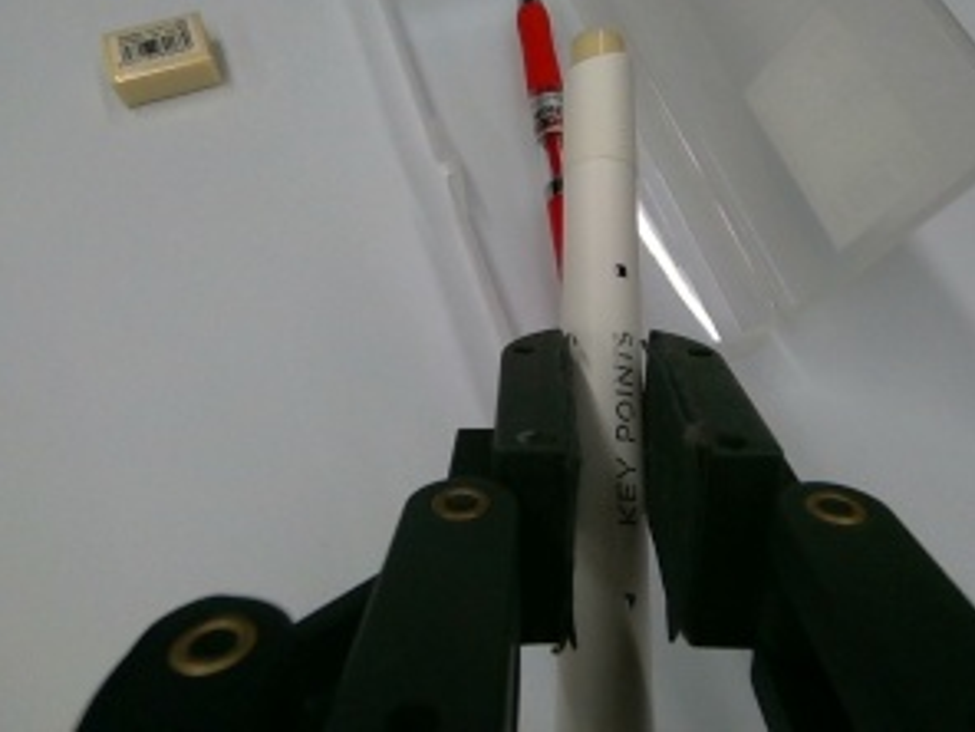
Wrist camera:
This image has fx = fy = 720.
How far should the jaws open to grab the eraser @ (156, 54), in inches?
Just about 1.3 in.
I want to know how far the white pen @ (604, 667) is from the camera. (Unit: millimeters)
About 81 mm from the camera.
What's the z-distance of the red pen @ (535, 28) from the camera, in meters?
0.243 m from the camera.
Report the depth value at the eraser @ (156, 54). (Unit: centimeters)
Depth: 23.3 cm.
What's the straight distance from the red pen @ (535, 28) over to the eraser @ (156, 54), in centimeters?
It's about 12.5 cm.
